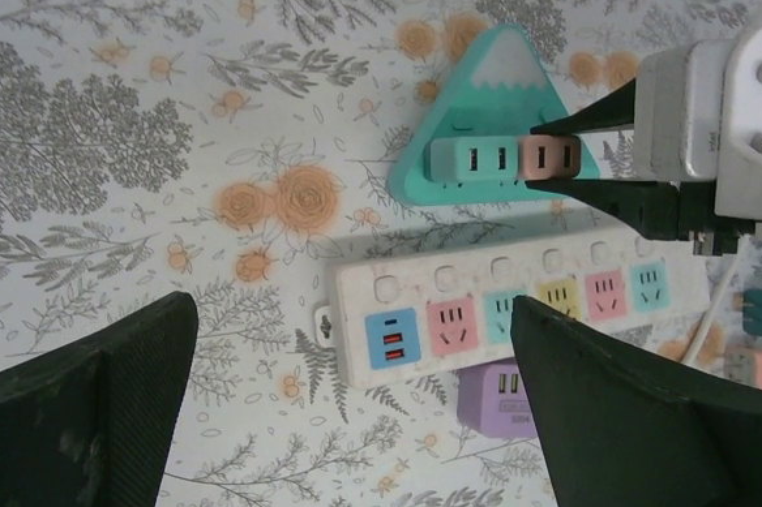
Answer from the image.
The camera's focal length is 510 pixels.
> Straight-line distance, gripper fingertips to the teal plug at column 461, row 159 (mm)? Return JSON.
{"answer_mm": 161}
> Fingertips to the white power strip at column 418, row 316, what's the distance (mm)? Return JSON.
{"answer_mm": 183}
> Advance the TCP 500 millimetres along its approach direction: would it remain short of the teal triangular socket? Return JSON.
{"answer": false}
